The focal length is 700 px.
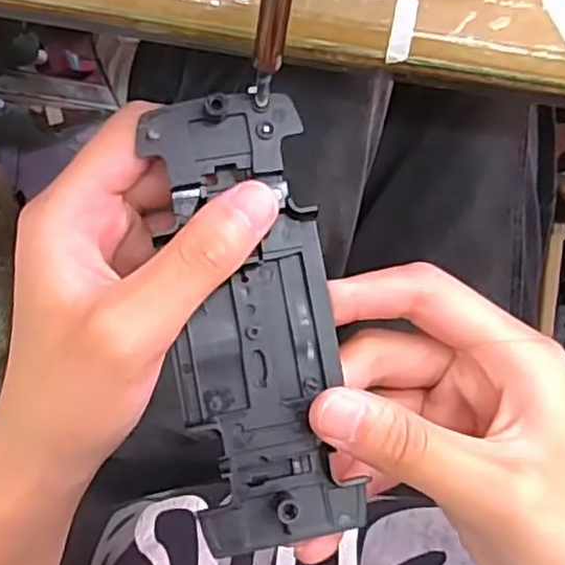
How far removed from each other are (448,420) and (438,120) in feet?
0.91

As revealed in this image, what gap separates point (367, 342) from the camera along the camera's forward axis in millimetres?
213

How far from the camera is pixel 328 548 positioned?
0.667 ft

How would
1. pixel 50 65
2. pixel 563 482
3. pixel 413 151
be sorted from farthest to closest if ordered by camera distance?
pixel 50 65
pixel 413 151
pixel 563 482

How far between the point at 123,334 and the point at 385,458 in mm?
76

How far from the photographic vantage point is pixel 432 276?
205 millimetres

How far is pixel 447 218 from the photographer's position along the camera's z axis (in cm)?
45.1

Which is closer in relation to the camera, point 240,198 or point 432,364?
point 240,198

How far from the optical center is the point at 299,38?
0.658ft

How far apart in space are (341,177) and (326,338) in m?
0.17

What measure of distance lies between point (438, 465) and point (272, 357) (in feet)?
0.17

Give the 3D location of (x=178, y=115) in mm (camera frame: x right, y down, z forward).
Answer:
(-30, -48, 197)

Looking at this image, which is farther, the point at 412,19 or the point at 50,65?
the point at 50,65

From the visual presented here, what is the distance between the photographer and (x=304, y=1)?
0.20 metres

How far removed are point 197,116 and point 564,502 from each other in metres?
0.14

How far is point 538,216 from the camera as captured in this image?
475 mm

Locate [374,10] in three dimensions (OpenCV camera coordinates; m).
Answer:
(0.026, -0.077, 0.197)

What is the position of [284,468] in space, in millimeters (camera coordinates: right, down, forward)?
(0, 53, 200)

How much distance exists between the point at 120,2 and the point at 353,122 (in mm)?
177

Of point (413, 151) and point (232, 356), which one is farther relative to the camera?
point (413, 151)

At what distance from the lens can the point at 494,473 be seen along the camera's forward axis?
18.1cm

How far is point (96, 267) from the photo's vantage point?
0.627 ft

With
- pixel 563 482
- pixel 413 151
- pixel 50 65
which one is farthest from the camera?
pixel 50 65
